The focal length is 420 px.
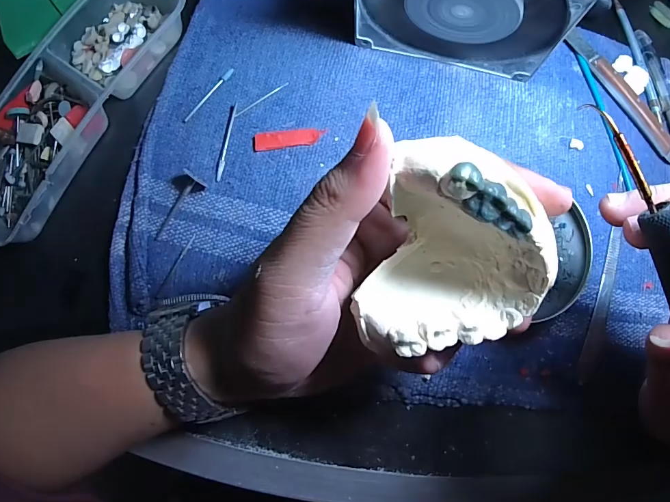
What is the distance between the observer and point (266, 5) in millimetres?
265

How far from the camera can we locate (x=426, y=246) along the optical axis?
14.4 centimetres

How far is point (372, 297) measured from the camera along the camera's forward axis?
0.467 feet

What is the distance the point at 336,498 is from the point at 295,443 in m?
0.040

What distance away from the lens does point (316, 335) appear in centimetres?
13.7

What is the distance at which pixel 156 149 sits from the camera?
245 mm

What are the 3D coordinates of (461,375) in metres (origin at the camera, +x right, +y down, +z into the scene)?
(0.068, 0.069, 0.217)

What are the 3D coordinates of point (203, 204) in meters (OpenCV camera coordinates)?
(-0.078, -0.026, 0.240)

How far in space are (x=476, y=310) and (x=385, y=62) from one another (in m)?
0.186

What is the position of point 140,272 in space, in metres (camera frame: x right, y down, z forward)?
(-0.114, 0.015, 0.229)

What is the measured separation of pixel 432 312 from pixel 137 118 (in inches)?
9.50

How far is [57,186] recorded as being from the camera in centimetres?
24.1

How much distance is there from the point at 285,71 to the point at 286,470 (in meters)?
0.243

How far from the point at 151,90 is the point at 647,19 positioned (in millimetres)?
437

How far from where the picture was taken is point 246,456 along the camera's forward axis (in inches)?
8.57

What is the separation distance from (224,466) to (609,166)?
0.308 m

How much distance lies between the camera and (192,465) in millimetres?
217

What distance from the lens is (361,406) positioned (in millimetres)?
221
